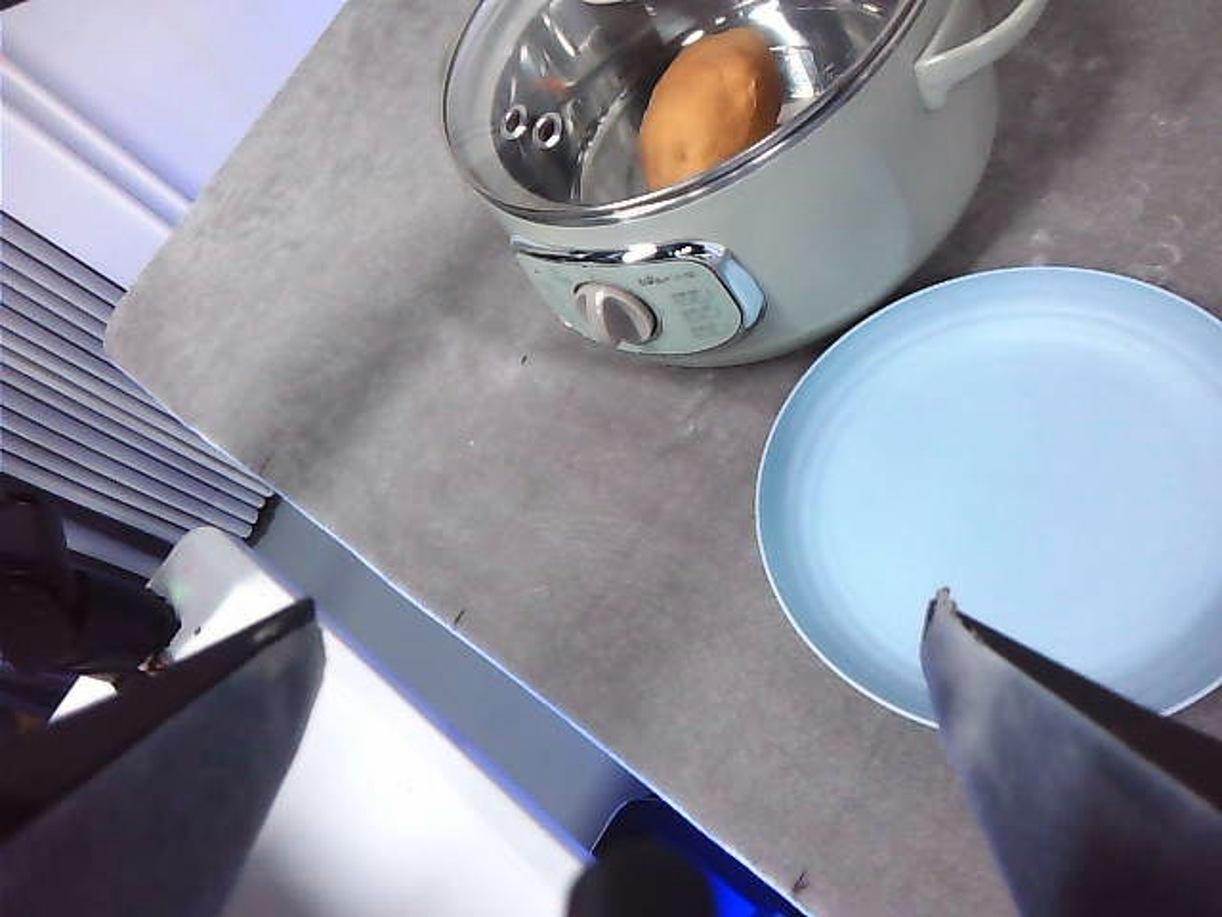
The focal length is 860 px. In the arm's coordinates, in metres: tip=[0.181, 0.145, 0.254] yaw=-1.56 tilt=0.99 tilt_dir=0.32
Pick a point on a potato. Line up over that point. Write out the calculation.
Potato: pixel (715, 100)
Spot straight below the gripper: (889, 842)
Error right in the picture ≈ -0.015 m
Error up in the picture ≈ 0.295 m
Picture right, in the arm's axes = (cos(yaw), sin(yaw)) = (cos(-1.56), sin(-1.56)) = (0.011, -1.000)
Picture up, in the arm's axes = (-sin(yaw), cos(yaw)) = (1.000, 0.011)
Move = error right · picture right + error up · picture up = -0.015 · (0.011, -1.000) + 0.295 · (1.000, 0.011) = (0.295, 0.018) m
Goal = tip + move = (0.181, 0.145) + (0.295, 0.018) = (0.476, 0.163) m
Distance to move = √(0.295² + 0.018²) = 0.296 m
Lined up before moving (within 0.02 m)? 0.296 ≥ 0.02, so no
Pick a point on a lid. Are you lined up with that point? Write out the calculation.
Lid: pixel (548, 85)
Spot straight below the gripper: (889, 842)
Error right in the picture ≈ -0.108 m
Error up in the picture ≈ 0.367 m
Picture right, in the arm's axes = (cos(yaw), sin(yaw)) = (cos(-1.56), sin(-1.56)) = (0.011, -1.000)
Picture up, in the arm's axes = (-sin(yaw), cos(yaw)) = (1.000, 0.011)
Move = error right · picture right + error up · picture up = -0.108 · (0.011, -1.000) + 0.367 · (1.000, 0.011) = (0.366, 0.112) m
Goal = tip + move = (0.181, 0.145) + (0.366, 0.112) = (0.547, 0.257) m
Distance to move = √(0.366² + 0.112²) = 0.383 m
Lined up (within 0.02 m)? 0.383 ≥ 0.02, so no
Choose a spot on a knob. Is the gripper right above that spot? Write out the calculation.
Knob: pixel (621, 319)
Spot straight below the gripper: (889, 842)
Error right in the picture ≈ -0.072 m
Error up in the picture ≈ 0.206 m
Picture right, in the arm's axes = (cos(yaw), sin(yaw)) = (cos(-1.56), sin(-1.56)) = (0.011, -1.000)
Picture up, in the arm's axes = (-sin(yaw), cos(yaw)) = (1.000, 0.011)
Move = error right · picture right + error up · picture up = -0.072 · (0.011, -1.000) + 0.206 · (1.000, 0.011) = (0.205, 0.074) m
Goal = tip + move = (0.181, 0.145) + (0.205, 0.074) = (0.386, 0.219) m
Distance to move = √(0.205² + 0.074²) = 0.218 m
Lined up (within 0.02 m)? 0.218 ≥ 0.02, so no
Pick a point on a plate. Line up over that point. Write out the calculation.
Plate: pixel (1003, 440)
Spot straight below the gripper: (889, 842)
Error right in the picture ≈ 0.073 m
Error up in the picture ≈ 0.151 m
Picture right, in the arm's axes = (cos(yaw), sin(yaw)) = (cos(-1.56), sin(-1.56)) = (0.011, -1.000)
Picture up, in the arm's axes = (-sin(yaw), cos(yaw)) = (1.000, 0.011)
Move = error right · picture right + error up · picture up = 0.073 · (0.011, -1.000) + 0.151 · (1.000, 0.011) = (0.152, -0.071) m
Goal = tip + move = (0.181, 0.145) + (0.152, -0.071) = (0.333, 0.074) m
Distance to move = √(0.152² + (-0.071)²) = 0.168 m
Lined up before moving (within 0.02 m)? 0.168 ≥ 0.02, so no
